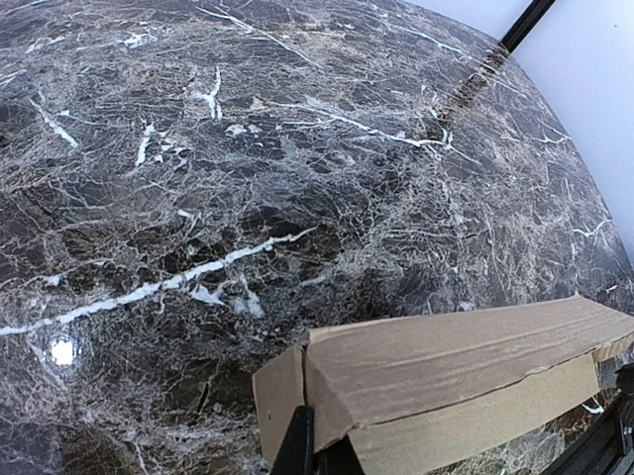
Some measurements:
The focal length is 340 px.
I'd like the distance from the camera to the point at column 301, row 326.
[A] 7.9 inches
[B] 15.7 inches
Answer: [A] 7.9 inches
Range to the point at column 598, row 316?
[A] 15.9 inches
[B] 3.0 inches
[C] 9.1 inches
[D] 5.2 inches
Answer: [D] 5.2 inches
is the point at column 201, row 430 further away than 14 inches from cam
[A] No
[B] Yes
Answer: [A] No
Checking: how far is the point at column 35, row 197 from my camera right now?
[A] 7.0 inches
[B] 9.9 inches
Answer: [A] 7.0 inches
